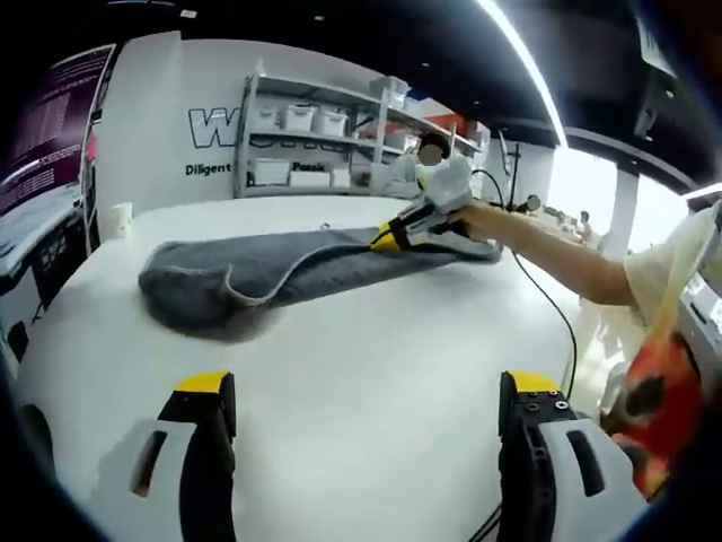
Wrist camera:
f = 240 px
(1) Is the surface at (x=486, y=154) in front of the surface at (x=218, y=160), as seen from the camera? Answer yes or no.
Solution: no
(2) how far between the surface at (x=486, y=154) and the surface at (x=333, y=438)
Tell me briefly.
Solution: Around 5.61m.
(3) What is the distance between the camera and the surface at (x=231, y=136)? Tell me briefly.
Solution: Close to 2.00m.
